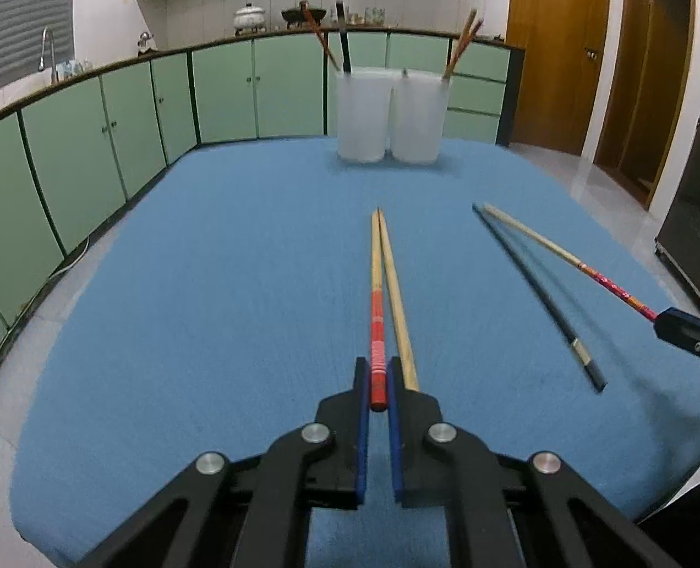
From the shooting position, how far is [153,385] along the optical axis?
0.183 m

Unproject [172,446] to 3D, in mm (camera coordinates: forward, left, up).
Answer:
(153, 100, -89)

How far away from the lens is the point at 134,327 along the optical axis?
0.724ft

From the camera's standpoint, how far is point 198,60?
175.1 cm

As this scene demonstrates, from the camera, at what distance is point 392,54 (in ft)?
5.500

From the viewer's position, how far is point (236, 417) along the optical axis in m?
0.170

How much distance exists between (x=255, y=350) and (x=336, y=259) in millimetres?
106

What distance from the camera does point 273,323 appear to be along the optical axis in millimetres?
225

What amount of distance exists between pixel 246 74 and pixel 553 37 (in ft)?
7.586

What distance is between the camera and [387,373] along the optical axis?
0.114 meters

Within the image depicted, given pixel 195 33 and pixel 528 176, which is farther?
pixel 195 33

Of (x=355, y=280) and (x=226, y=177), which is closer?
(x=355, y=280)

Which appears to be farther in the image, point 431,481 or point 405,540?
point 405,540

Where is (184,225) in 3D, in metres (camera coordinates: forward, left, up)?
(0.330, 0.179, 0.062)

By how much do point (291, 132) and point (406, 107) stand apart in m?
1.923

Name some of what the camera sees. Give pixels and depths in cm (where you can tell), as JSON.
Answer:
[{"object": "red-banded wooden chopstick", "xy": [377, 322]}, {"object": "blue cloth", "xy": [210, 284], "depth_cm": 25.6}]

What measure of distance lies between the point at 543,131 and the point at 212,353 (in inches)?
118.38

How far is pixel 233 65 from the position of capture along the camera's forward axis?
1781mm
